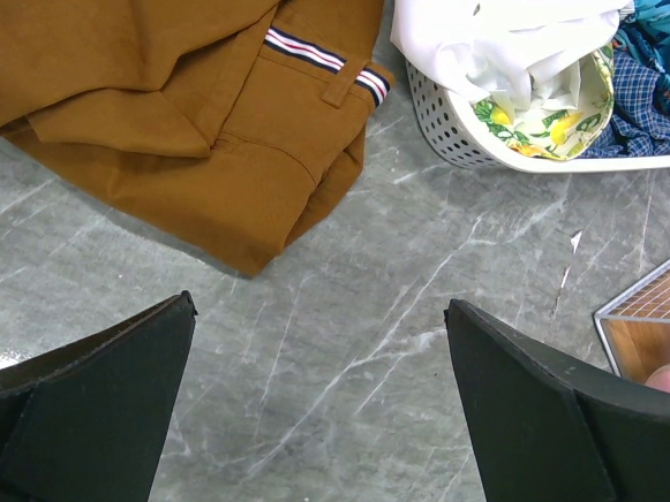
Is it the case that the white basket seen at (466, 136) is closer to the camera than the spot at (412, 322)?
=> Yep.
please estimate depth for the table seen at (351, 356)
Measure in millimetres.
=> Roughly 345 millimetres.
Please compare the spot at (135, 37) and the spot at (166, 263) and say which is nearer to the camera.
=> The spot at (135, 37).
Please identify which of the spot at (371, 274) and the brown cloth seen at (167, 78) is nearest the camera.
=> The brown cloth seen at (167, 78).
